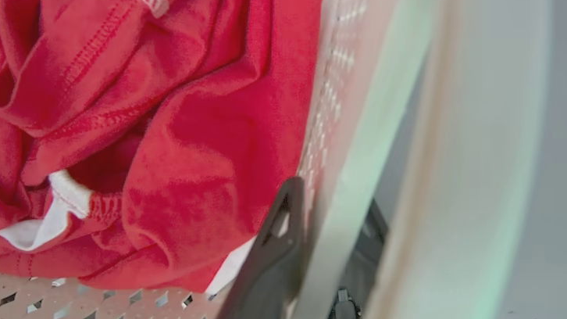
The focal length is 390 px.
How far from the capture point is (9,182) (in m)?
0.20

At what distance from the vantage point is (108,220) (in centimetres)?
18.8

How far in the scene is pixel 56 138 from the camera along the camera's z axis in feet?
0.58

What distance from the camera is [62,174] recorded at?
184mm

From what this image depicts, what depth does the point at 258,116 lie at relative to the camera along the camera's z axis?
17.4 centimetres

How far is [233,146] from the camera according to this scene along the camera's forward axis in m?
0.17
